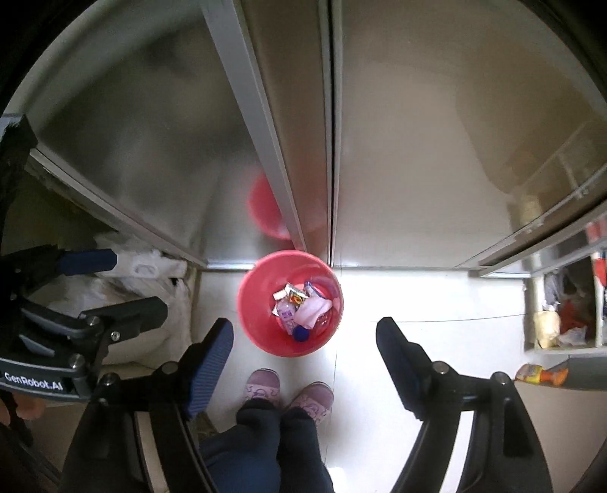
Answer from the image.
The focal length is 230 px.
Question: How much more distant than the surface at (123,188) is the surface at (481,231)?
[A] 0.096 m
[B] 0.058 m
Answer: [A] 0.096 m

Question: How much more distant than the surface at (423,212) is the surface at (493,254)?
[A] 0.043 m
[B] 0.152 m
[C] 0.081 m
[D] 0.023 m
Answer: [B] 0.152 m

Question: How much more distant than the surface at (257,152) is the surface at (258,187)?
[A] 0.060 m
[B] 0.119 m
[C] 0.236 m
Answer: [A] 0.060 m

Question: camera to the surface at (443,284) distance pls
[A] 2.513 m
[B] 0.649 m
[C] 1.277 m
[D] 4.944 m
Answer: [B] 0.649 m

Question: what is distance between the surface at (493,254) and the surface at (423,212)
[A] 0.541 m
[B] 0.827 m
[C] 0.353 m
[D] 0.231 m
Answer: [C] 0.353 m

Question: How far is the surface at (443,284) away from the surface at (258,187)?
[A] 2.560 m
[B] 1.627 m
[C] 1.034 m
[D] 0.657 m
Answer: [D] 0.657 m

